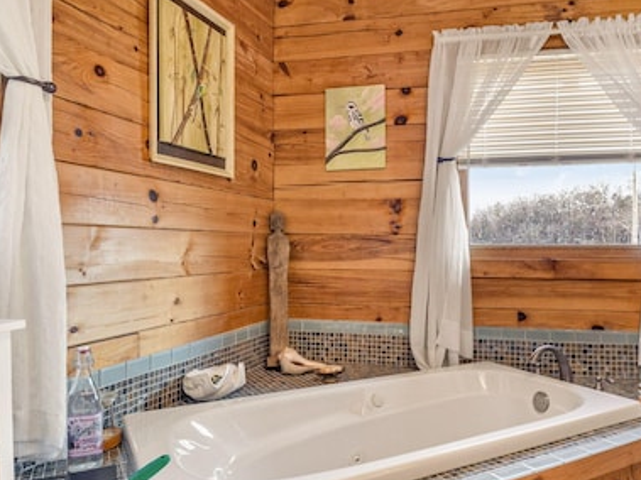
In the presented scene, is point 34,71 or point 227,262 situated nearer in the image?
point 34,71

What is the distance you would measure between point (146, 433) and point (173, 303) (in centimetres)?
52

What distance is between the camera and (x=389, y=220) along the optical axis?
2.40m

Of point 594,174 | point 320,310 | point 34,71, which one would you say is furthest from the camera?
point 320,310

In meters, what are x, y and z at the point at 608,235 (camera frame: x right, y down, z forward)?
(1.38, -0.02, 2.06)

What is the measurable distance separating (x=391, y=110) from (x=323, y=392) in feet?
4.63

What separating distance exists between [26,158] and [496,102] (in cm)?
180

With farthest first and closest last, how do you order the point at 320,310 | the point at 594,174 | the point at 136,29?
the point at 320,310 > the point at 594,174 > the point at 136,29

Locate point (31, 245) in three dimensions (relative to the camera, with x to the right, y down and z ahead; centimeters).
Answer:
(-69, 2, 130)

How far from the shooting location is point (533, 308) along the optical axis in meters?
2.12

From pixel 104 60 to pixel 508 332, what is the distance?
1941 mm

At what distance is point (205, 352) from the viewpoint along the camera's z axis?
2.05 meters

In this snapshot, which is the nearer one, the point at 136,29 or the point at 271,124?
the point at 136,29

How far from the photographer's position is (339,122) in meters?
2.48

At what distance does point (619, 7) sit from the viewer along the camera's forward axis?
6.64 feet

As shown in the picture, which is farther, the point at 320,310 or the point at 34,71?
the point at 320,310

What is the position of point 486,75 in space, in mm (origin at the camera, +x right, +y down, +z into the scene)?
(799, -786, 2181)

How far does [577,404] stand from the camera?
1.58 meters

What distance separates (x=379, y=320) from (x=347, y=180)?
2.45ft

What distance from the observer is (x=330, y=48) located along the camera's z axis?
2.52m

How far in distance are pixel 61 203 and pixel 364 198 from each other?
1.34 metres

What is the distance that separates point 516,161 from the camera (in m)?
2.18

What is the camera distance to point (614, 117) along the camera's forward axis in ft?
6.62
